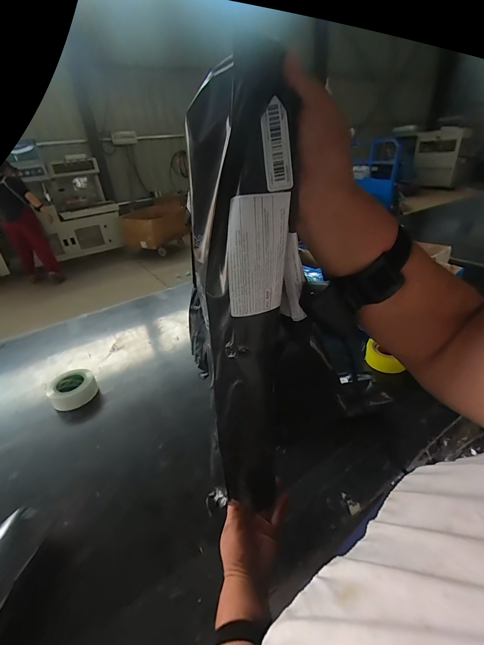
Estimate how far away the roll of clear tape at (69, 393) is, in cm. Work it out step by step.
Edge pixels: (50, 402), (95, 378)
True span ≈ 14.8 cm
Span in the image = √((95 - 50)² + (402 - 378)²) = 51 px
Focal length ≈ 300 px
Depth = focal length × true span / span in the image = 300 × 14.8 / 51 = 87.1 cm
